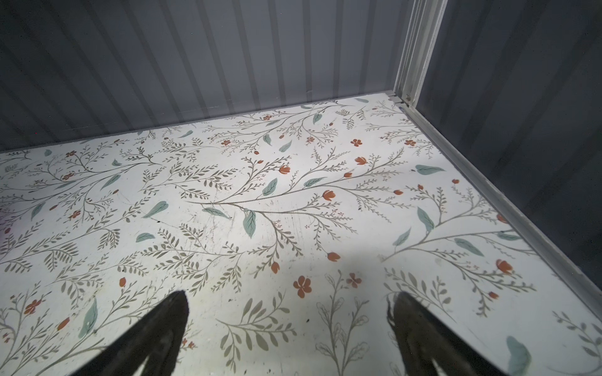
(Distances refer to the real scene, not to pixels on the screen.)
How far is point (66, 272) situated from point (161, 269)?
0.108m

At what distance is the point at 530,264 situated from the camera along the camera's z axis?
0.596 feet

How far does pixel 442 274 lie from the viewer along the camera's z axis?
0.184m

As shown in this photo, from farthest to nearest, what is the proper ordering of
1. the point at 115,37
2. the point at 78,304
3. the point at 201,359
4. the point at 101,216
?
1. the point at 115,37
2. the point at 101,216
3. the point at 78,304
4. the point at 201,359

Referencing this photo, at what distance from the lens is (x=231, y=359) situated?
0.526 feet

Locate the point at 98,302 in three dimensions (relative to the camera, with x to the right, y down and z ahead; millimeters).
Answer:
(-182, 107, 201)

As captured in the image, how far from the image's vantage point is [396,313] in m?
0.091

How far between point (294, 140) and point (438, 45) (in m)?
0.292

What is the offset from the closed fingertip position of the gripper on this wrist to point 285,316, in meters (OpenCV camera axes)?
(-0.003, 0.054, 0.081)

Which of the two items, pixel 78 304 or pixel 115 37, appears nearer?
pixel 78 304

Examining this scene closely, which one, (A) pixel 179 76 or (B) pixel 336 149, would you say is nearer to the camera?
(B) pixel 336 149

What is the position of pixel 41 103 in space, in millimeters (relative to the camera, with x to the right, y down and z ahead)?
(-490, -147, 414)

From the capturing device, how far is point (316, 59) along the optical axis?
1.329 ft

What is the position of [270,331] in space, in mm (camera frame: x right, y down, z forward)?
(-16, 112, 169)

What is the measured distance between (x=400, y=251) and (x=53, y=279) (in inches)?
14.11

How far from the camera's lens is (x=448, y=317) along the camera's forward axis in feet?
0.534

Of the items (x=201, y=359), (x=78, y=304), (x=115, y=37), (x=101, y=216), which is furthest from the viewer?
(x=115, y=37)

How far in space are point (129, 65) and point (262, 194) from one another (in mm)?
355

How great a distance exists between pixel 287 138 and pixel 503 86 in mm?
288

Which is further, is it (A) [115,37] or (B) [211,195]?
(A) [115,37]

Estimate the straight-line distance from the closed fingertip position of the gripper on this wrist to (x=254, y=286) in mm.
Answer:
113

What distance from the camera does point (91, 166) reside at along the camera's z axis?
35.6cm

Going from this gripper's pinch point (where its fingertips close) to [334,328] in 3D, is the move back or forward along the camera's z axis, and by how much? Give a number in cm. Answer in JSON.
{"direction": "forward", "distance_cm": 7.2}

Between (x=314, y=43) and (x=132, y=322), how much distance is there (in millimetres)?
449

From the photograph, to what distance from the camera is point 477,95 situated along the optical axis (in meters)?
0.299

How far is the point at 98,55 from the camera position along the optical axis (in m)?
0.371

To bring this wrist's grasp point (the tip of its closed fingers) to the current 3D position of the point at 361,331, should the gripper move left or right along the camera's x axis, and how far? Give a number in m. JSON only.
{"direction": "right", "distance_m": 0.057}
